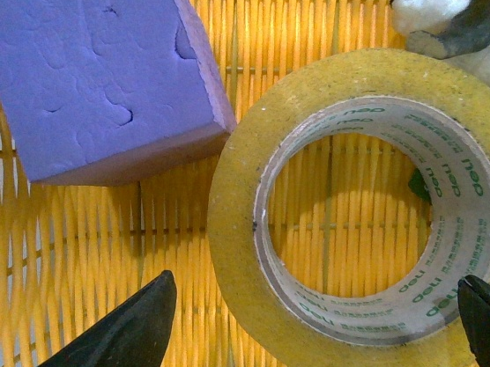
Reaching the small black-and-white toy at (476,32) means the fingers travel 62 mm to the right, 63 mm up and 65 mm forward.
Lining my fingers up with the tape at (230,224) takes a sideways move of 25 mm to the left.
To bring the jaws onto the tape at (230,224) vertically in the wrist view, the gripper should travel 11 mm up.
In the wrist camera image, the vertical offset of the purple sponge at (98,76) from the gripper's pointing line is 53 mm up.
The approach-axis offset between the TCP and the tape at (230,224) is 16 mm.
Only counting the approach direction, the purple sponge at (98,76) is forward of the fingertip plane by 27 mm.
The purple sponge at (98,76) is positioned to the gripper's left.
